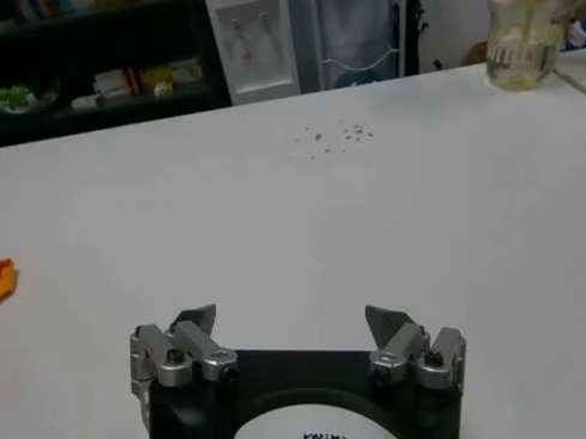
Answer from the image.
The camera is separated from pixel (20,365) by three hundred twenty-three millimetres.
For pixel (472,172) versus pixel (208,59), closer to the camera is pixel (472,172).
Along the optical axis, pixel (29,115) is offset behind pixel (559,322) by one thousand five hundred twenty-three millimetres.
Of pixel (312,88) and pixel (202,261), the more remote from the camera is pixel (312,88).
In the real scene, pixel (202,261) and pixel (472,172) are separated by two hundred ninety-eight millimetres, point to point.
